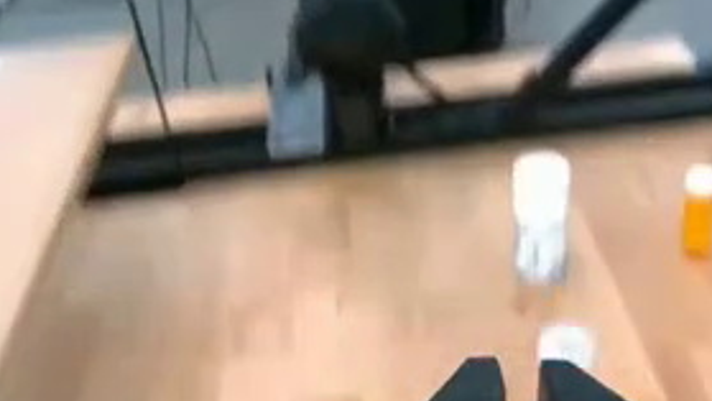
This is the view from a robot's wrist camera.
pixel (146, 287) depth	649 millimetres.
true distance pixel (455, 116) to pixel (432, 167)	61 millimetres.
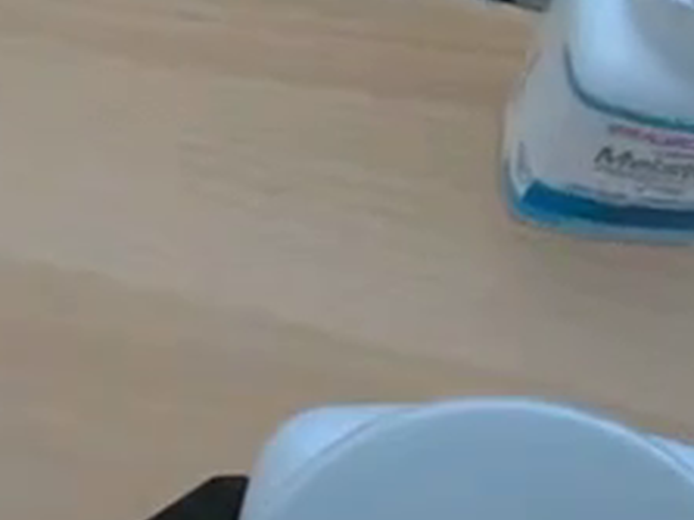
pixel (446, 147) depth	225 millimetres.
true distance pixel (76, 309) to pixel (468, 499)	151 millimetres.
